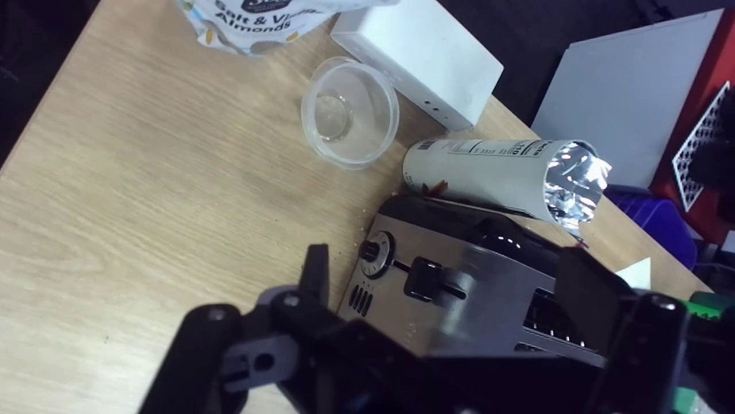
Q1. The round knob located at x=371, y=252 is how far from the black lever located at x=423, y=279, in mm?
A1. About 93 mm, straight-line.

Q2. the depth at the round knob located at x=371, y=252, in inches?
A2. Approximately 16.6 in.

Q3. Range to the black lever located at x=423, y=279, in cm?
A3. Maybe 34.1 cm.

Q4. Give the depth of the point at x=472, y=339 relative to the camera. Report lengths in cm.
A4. The point at x=472, y=339 sits about 32.9 cm away.

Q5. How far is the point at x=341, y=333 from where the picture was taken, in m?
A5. It's 0.093 m away.

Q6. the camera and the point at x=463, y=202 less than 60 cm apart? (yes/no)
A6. Yes.

